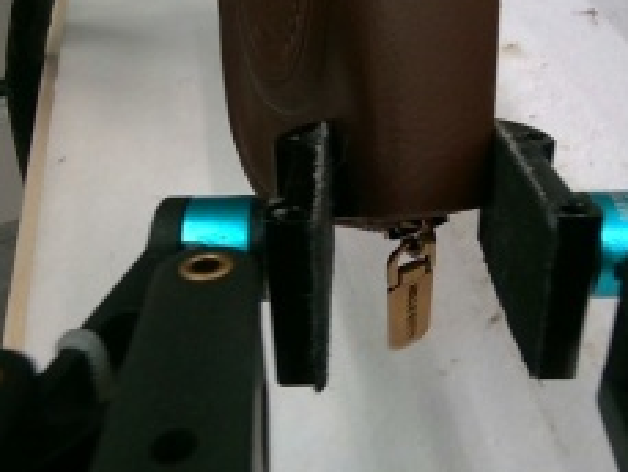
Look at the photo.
Q: Guess how far the point at column 72, row 445 is from the lens. (Unit: centimetres) Leave out the unit.
A: 5.9
Q: Quick one: the point at column 538, row 391 nearer the lens than the pouch at column 366, row 28?
A: No.
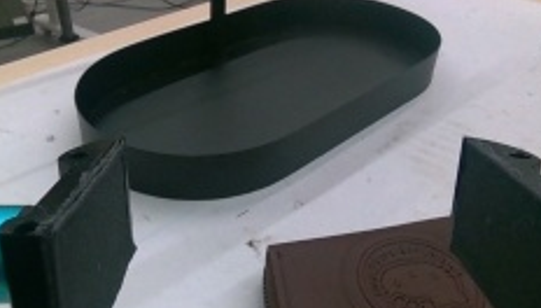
Q: Guess how far the point at column 427, row 271 is from the lens. (Unit: centimetres) Leave out the unit.
A: 20.5
Q: Quick one: the point at column 85, row 290 nearer the lens than the point at column 357, row 285?
A: Yes.
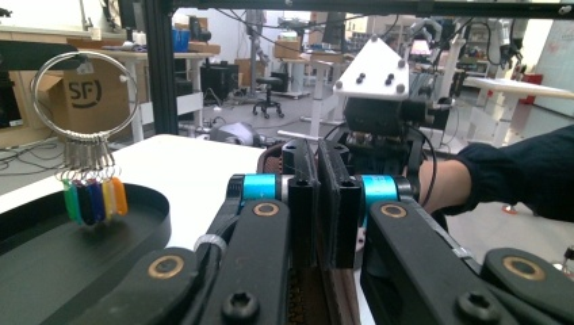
Q: Guess how far the tray at column 69, row 271 is from the lens. (Unit: centimetres) Leave out the unit.
A: 26.5
Q: Quick one: the tags at column 91, row 197 nearer the lens than the point at column 218, row 251?
A: No.
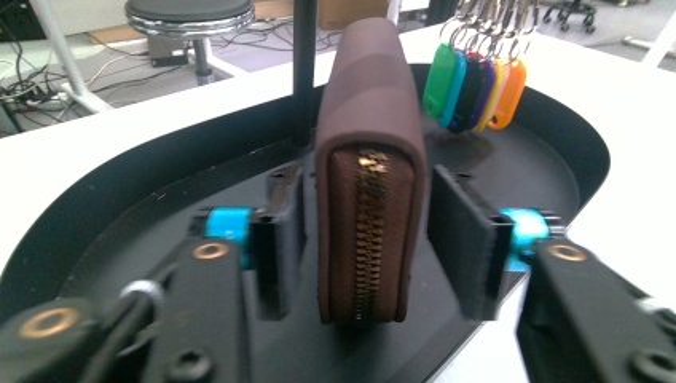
Q: Guess how far the pouch at column 367, row 171 is from the lens. (Unit: centimetres) Leave out the unit.
A: 7.8
Q: Quick one: the point at column 359, row 179 nearer the lens than the point at column 332, row 310?
A: Yes.
